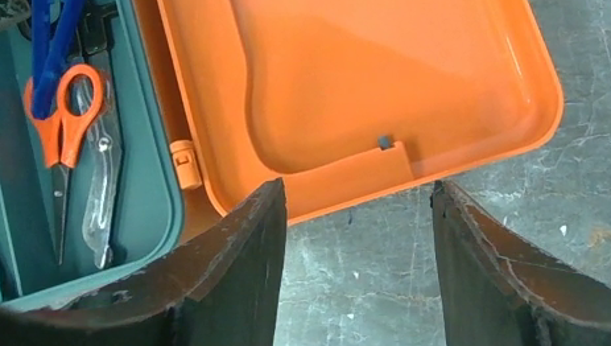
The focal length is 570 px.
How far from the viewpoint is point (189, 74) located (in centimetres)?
25.0

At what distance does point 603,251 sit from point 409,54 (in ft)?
0.533

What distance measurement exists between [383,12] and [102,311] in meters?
0.227

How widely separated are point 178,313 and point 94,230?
0.705 feet

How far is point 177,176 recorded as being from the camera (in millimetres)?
236

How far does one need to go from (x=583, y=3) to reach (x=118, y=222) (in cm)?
28.2

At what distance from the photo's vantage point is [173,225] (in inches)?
9.32

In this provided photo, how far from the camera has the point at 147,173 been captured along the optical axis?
10.45 inches

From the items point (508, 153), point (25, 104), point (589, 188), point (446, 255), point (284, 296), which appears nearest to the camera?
point (446, 255)

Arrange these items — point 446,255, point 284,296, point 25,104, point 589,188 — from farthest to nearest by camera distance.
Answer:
point 284,296, point 589,188, point 25,104, point 446,255

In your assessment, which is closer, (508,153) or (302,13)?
(508,153)

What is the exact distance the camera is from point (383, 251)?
341 mm

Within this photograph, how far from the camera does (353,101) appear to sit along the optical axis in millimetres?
264

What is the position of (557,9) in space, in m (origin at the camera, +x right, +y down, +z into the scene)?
(0.151, -0.098, 0.322)

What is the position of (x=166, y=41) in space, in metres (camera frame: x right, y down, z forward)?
(-0.060, -0.058, 0.253)

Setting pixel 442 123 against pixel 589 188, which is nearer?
pixel 442 123

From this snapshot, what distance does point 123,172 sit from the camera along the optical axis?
26.8 centimetres

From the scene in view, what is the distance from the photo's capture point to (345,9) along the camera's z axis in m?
0.269

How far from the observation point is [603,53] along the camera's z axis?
1.032 ft

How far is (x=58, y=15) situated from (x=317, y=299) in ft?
0.682

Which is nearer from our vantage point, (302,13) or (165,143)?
(165,143)

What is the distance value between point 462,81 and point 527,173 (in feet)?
0.308

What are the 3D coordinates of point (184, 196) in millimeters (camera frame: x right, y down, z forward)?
(-48, 9, 236)
